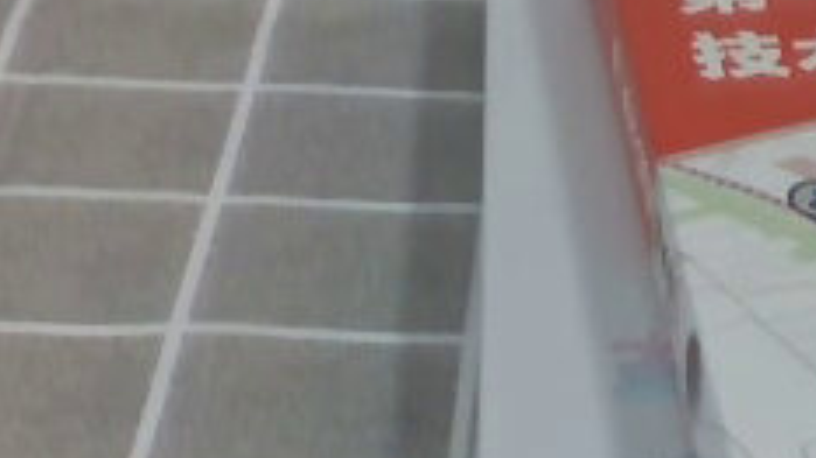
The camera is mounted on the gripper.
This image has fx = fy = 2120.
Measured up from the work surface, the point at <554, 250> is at 18 mm.
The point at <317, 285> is 0 mm above the work surface.
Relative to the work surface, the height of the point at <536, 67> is 18 mm.
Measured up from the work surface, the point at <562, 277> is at 18 mm.
